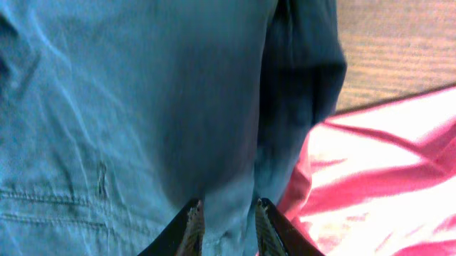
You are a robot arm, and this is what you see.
[request] if the hand moves 12 centimeters straight ahead, does it still fall short of the garment at (168, 94)
Reply YES or NO.
[reply] NO
[request] Based on the wrist camera image, which vertical direction must the end effector shift to point directly at the garment at (168, 94)?
[reply] Up
[request] I need the distance between the fingertips and the red cloth at (377, 160). No need to be exact.
[reply] Roughly 15 centimeters
[request] Camera view: the garment at (168, 94) left or right of the gripper?
[reply] Left
